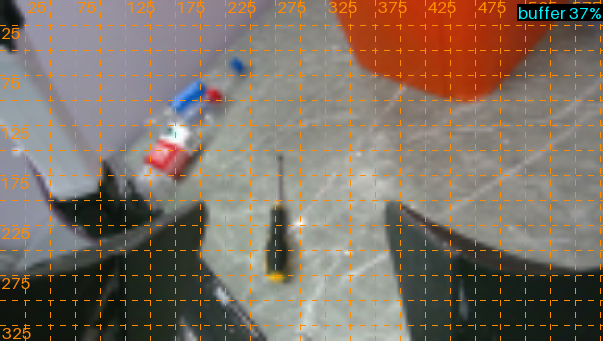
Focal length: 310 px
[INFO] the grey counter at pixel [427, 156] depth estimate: 0.389 m.
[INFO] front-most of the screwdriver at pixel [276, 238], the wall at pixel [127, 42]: The screwdriver.
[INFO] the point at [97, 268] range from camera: 0.073 m.
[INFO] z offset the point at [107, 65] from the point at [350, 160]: 0.203 m.
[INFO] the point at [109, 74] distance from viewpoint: 0.647 m.
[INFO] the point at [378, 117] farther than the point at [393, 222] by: 0.323 m.
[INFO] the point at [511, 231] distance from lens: 0.306 m.
